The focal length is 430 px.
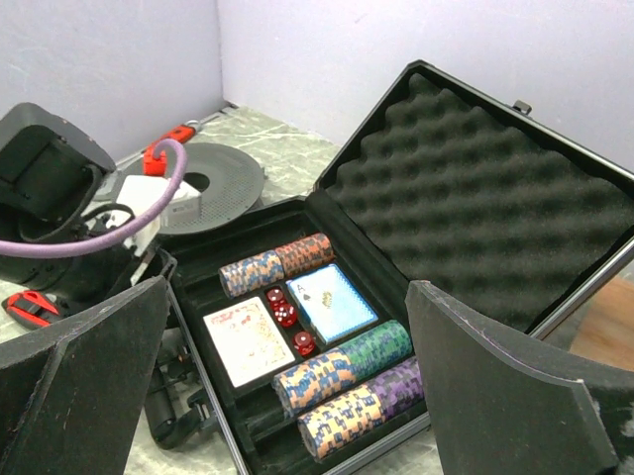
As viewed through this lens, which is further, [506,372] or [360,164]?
[360,164]

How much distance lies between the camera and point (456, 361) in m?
0.10

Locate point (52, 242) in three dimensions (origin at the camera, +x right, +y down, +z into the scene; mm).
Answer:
(-175, 4, 276)

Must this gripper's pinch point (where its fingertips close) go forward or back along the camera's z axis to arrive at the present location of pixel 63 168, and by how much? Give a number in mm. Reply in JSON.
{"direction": "forward", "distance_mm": 119}

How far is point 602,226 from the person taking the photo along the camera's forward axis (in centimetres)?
37.9

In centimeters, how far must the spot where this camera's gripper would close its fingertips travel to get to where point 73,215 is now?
20.3

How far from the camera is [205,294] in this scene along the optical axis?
1.614ft

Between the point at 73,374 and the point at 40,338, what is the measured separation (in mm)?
11

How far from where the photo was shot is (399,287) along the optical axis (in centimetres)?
45.9

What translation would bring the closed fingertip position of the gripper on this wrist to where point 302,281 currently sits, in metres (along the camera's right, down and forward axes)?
(-0.006, 0.033, 0.349)

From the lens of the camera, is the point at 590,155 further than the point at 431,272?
No

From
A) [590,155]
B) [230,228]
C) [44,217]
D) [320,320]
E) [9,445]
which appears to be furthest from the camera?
[230,228]

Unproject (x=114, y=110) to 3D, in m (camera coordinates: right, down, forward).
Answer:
(-0.346, -0.217, 0.717)

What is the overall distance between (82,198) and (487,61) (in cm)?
49.2

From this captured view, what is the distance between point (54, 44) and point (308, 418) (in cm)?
61.3

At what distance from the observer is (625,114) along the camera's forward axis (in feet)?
1.57

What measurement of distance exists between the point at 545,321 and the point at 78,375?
38.4 centimetres

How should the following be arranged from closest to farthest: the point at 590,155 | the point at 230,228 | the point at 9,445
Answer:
the point at 9,445
the point at 590,155
the point at 230,228

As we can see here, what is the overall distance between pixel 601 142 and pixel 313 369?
1.392 ft

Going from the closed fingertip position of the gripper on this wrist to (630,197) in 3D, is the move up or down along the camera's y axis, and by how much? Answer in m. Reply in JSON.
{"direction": "up", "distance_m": 0.052}

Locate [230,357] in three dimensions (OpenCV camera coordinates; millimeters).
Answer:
(-86, 119, 423)

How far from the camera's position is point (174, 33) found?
0.75 metres

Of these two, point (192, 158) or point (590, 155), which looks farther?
point (192, 158)

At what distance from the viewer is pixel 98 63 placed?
2.167ft

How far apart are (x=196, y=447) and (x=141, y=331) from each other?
311 mm

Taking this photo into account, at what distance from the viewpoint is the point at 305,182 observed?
686mm

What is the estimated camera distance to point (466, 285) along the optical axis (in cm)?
43.7
